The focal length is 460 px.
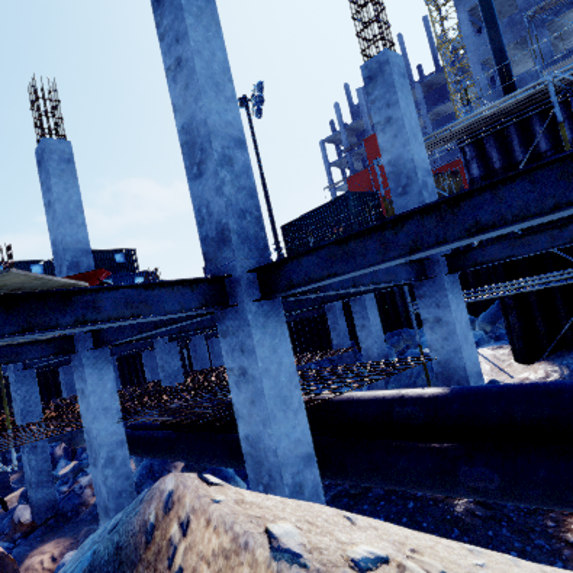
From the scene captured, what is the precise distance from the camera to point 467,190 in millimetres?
3836

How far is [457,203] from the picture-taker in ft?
13.3

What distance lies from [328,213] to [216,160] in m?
22.4

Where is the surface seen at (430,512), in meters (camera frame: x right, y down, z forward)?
(2.18, 3.55, 7.57)

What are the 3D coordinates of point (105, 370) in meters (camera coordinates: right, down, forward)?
(-3.74, 1.72, 8.98)

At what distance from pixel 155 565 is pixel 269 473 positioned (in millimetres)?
4162

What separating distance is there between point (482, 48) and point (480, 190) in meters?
37.7

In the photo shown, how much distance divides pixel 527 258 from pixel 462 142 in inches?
138

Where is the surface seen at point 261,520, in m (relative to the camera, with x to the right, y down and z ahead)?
(-0.08, 0.72, 1.41)

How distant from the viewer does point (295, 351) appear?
93.5ft

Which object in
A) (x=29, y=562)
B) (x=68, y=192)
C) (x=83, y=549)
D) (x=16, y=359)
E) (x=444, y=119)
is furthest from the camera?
(x=444, y=119)

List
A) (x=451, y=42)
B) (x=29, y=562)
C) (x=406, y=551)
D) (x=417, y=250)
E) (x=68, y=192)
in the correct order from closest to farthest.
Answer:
(x=406, y=551), (x=417, y=250), (x=68, y=192), (x=29, y=562), (x=451, y=42)

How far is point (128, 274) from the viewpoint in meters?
34.2

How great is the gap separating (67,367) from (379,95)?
20021 mm

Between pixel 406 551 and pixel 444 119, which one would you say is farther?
pixel 444 119

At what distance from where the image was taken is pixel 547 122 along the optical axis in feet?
39.1

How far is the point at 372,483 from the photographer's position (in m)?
6.97

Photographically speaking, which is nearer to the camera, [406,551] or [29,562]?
[406,551]

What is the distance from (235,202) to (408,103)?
5.61 m

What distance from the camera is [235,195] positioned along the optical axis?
5.68 metres

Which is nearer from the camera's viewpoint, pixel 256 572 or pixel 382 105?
pixel 256 572

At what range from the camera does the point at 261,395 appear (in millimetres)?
5344

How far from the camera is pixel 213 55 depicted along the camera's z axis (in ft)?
19.5
